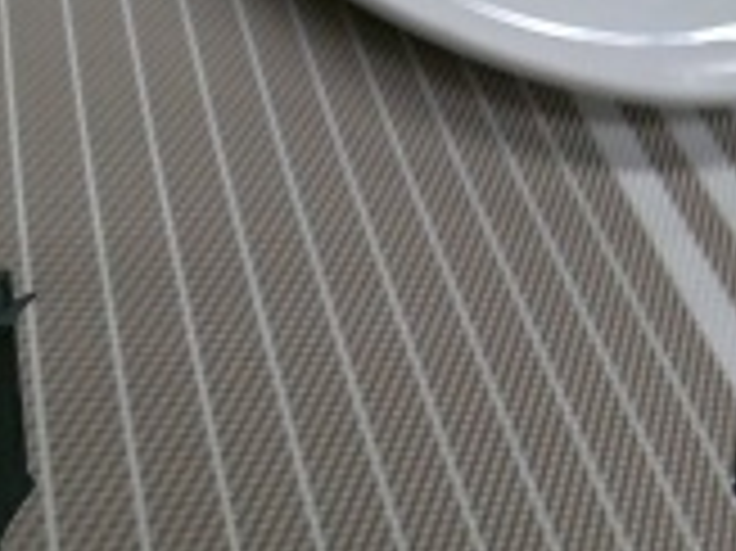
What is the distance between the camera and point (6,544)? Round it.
13 centimeters
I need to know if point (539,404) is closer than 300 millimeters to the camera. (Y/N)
Y
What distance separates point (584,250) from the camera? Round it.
20 centimeters
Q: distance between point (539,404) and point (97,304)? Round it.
8 centimeters
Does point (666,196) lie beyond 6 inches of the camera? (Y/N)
Y
